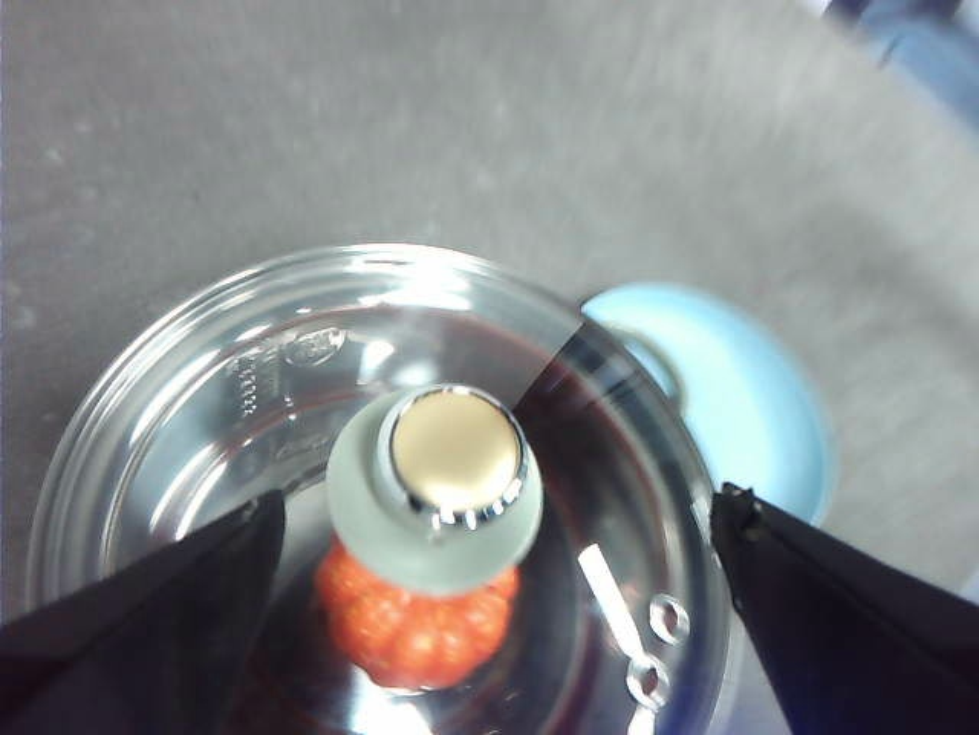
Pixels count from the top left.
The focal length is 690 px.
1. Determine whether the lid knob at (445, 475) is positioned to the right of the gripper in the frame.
No
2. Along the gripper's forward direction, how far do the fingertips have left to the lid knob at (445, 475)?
62 mm in the pointing direction.
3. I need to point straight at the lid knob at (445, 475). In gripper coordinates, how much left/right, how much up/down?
Move the gripper 16 mm left and 27 mm down.
